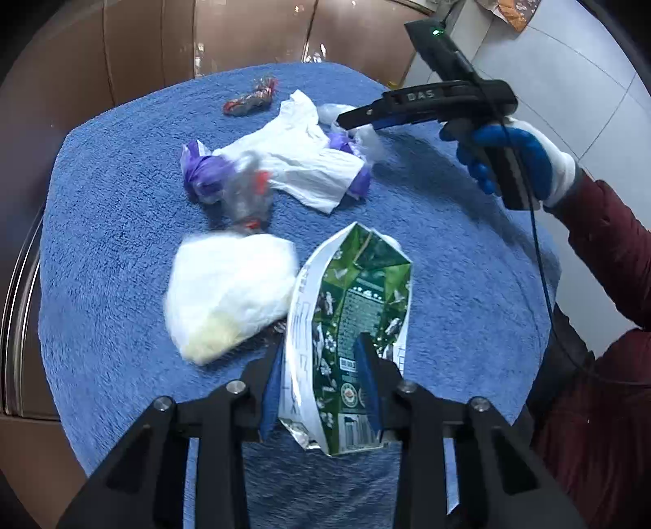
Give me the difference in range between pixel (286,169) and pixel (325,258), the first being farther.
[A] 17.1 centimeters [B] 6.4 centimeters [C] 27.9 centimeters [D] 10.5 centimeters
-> B
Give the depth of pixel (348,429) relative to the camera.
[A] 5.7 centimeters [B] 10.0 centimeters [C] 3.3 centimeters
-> B
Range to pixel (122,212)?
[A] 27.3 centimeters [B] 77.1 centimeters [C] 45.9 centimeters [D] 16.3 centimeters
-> D
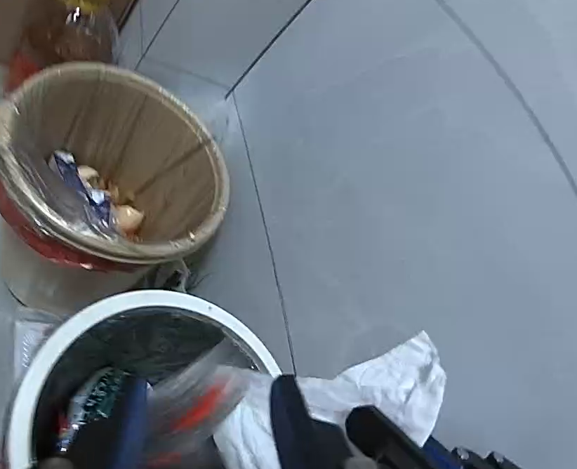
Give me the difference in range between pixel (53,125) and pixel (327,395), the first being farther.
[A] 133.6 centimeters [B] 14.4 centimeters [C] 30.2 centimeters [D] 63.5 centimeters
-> C
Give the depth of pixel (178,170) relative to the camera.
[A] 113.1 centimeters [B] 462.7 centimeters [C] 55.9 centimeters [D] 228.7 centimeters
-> C
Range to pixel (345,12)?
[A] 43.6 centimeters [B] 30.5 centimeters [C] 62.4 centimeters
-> A
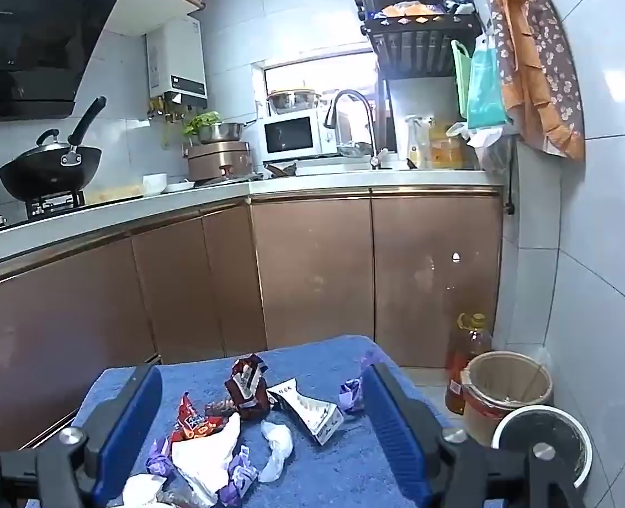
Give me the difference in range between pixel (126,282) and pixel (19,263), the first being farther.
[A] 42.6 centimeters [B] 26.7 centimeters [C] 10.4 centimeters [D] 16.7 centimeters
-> B
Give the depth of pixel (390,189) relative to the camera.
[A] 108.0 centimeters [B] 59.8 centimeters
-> A
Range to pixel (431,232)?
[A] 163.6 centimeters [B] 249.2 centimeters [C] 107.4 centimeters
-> C
